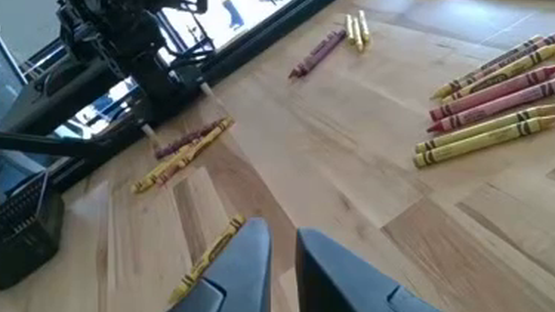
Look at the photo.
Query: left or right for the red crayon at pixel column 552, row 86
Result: Right.
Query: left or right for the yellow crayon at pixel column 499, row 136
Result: Right.
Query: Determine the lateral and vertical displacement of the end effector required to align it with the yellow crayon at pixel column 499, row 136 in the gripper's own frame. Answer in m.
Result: 0.153 m to the right, then 0.039 m down.
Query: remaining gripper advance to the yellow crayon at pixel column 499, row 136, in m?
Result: 0.202 m.
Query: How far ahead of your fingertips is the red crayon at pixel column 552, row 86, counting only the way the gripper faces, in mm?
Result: 220 mm.
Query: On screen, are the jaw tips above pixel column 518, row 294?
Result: Yes.
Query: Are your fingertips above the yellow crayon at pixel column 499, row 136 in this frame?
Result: No.
